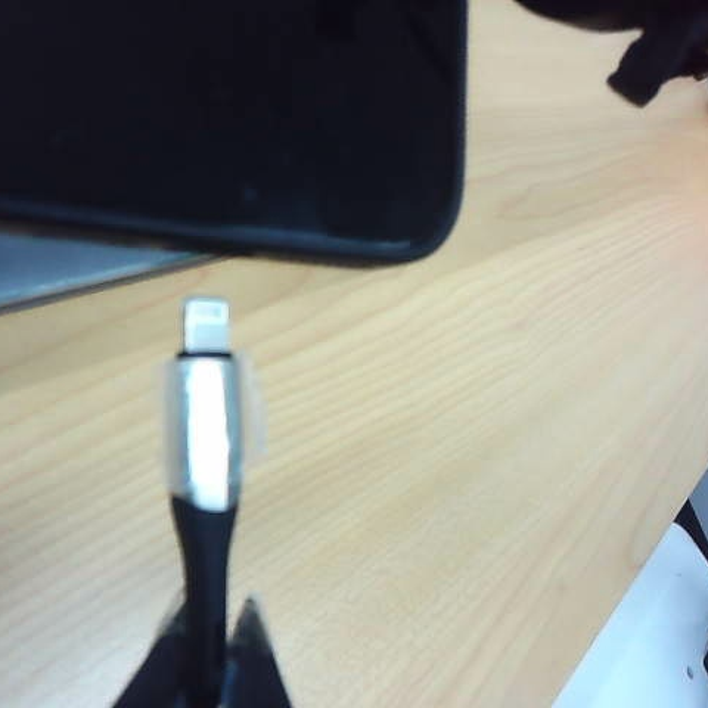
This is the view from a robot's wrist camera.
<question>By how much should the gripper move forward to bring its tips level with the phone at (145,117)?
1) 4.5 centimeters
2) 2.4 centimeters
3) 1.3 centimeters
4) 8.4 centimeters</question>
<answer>3)</answer>
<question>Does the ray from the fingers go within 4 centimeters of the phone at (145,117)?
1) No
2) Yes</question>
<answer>1)</answer>
